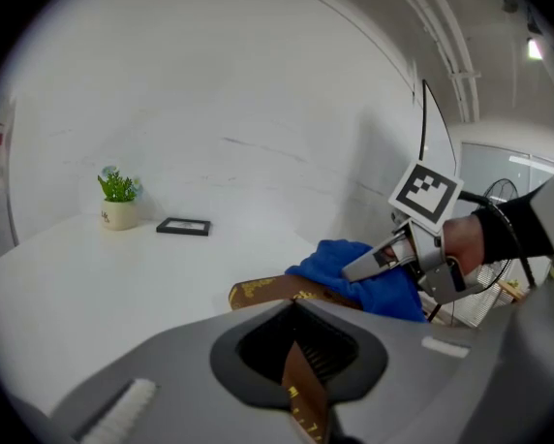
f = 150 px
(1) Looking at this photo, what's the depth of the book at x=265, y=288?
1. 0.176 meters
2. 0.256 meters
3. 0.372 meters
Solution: 1.
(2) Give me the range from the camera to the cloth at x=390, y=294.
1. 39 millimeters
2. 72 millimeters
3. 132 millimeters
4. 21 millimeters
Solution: 3.
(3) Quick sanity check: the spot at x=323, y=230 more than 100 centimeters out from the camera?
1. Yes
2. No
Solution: 2.
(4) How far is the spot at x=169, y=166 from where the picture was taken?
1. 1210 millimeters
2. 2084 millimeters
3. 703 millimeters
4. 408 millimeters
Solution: 4.
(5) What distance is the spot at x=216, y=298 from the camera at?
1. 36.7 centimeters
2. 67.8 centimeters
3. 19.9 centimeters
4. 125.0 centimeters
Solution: 3.
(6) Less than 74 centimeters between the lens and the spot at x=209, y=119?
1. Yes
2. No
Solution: 1.
